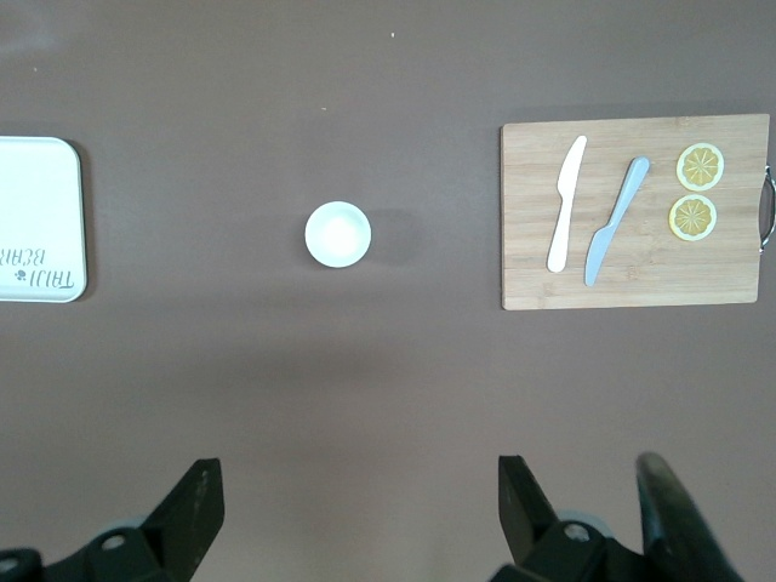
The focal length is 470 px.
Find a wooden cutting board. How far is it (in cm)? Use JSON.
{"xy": [650, 267], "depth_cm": 60.5}
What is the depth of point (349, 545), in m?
0.675
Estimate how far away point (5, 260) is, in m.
0.644
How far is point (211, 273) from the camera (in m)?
0.637
